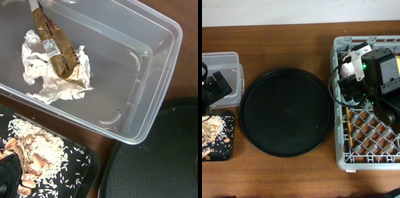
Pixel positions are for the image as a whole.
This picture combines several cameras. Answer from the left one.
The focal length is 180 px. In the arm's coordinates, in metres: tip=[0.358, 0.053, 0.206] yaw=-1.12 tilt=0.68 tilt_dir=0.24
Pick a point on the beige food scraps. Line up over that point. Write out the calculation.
Beige food scraps: pixel (37, 154)
Where the gripper would land: (86, 145)
Gap right in the image ~ -0.077 m
Gap up in the image ~ -0.014 m
Image right, in the arm's axes = (cos(yaw), sin(yaw)) = (cos(-1.12), sin(-1.12)) = (0.436, -0.900)
Image up, in the arm's axes = (-sin(yaw), cos(yaw)) = (0.900, 0.436)
Move = gap right * image right + gap up * image up = -0.077 * (0.436, -0.900) + (-0.014) * (0.900, 0.436) = (-0.046, 0.063) m
Target = tip + move = (0.358, 0.053) + (-0.046, 0.063) = (0.312, 0.116) m
Length of the move = sqrt((-0.046)**2 + 0.063**2) = 0.078 m
Lined up before moving (within 0.02 m)? 0.078 >= 0.02, so no
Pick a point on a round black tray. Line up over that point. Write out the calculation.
Round black tray: pixel (197, 137)
Where the gripper would land: (86, 145)
Gap right in the image ~ 0.209 m
Gap up in the image ~ 0.014 m
Image right, in the arm's axes = (cos(yaw), sin(yaw)) = (cos(-1.12), sin(-1.12)) = (0.436, -0.900)
Image up, in the arm's axes = (-sin(yaw), cos(yaw)) = (0.900, 0.436)
Move = gap right * image right + gap up * image up = 0.209 * (0.436, -0.900) + 0.014 * (0.900, 0.436) = (0.104, -0.182) m
Target = tip + move = (0.358, 0.053) + (0.104, -0.182) = (0.462, -0.129) m
Length of the move = sqrt(0.104**2 + (-0.182)**2) = 0.210 m
Lined up before moving (within 0.02 m)? 0.210 >= 0.02, so no
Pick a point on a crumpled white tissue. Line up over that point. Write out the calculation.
Crumpled white tissue: pixel (51, 82)
Where the gripper would land: (86, 145)
Gap right in the image ~ -0.058 m
Gap up in the image ~ 0.092 m
Image right, in the arm's axes = (cos(yaw), sin(yaw)) = (cos(-1.12), sin(-1.12)) = (0.436, -0.900)
Image up, in the arm's axes = (-sin(yaw), cos(yaw)) = (0.900, 0.436)
Move = gap right * image right + gap up * image up = -0.058 * (0.436, -0.900) + 0.092 * (0.900, 0.436) = (0.058, 0.092) m
Target = tip + move = (0.358, 0.053) + (0.058, 0.092) = (0.416, 0.145) m
Length of the move = sqrt(0.058**2 + 0.092**2) = 0.109 m
Lined up before moving (within 0.02 m)? 0.109 >= 0.02, so no
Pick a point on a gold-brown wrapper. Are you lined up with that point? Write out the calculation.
Gold-brown wrapper: pixel (56, 47)
Where the gripper would land: (86, 145)
Gap right in the image ~ -0.054 m
Gap up in the image ~ 0.148 m
Image right, in the arm's axes = (cos(yaw), sin(yaw)) = (cos(-1.12), sin(-1.12)) = (0.436, -0.900)
Image up, in the arm's axes = (-sin(yaw), cos(yaw)) = (0.900, 0.436)
Move = gap right * image right + gap up * image up = -0.054 * (0.436, -0.900) + 0.148 * (0.900, 0.436) = (0.110, 0.113) m
Target = tip + move = (0.358, 0.053) + (0.110, 0.113) = (0.468, 0.166) m
Length of the move = sqrt(0.110**2 + 0.113**2) = 0.158 m
Lined up (within 0.02 m)? 0.158 >= 0.02, so no
